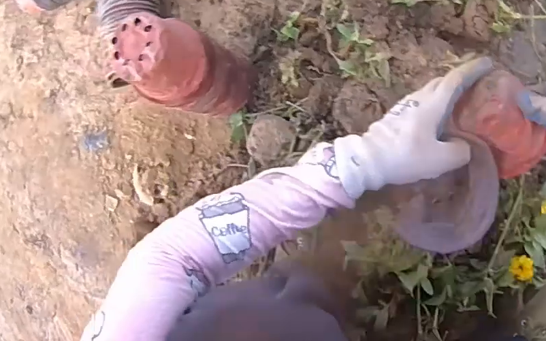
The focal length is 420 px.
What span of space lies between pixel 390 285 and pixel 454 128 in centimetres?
22.1

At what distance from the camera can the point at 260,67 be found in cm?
61.8

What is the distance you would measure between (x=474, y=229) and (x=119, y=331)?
1.048 ft

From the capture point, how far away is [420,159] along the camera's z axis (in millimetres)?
340

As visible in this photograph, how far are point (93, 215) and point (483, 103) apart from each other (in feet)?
2.20

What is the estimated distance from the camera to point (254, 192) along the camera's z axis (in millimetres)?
358

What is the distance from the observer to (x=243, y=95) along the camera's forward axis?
59.6 centimetres

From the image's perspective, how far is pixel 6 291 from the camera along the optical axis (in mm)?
828

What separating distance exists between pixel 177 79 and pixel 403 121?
239 millimetres

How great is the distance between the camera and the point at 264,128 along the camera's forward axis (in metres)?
0.58

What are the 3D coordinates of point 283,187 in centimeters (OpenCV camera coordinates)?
(0.8, 1.5, 35.5)

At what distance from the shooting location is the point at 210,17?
64.7 cm

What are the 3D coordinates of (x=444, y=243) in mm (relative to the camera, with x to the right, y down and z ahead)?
(158, 73, 366)

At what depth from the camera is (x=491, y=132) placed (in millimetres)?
331

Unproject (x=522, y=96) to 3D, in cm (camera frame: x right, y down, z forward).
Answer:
(20.8, -5.7, 30.1)

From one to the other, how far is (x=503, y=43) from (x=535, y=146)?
22.9cm

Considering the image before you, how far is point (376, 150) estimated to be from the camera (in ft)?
1.14
